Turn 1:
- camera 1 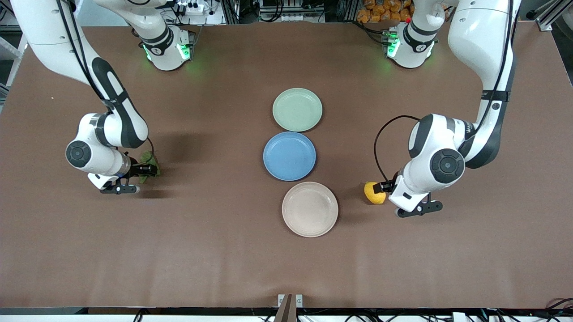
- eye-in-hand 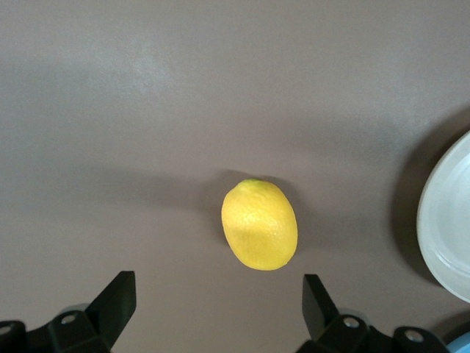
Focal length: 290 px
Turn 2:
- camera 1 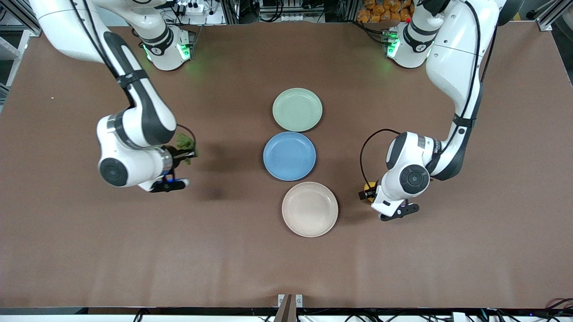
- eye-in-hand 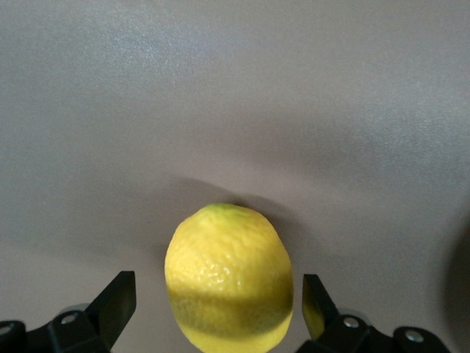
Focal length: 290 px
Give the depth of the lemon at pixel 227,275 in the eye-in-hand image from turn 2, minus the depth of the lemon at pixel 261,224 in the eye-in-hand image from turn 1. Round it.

-11 centimeters

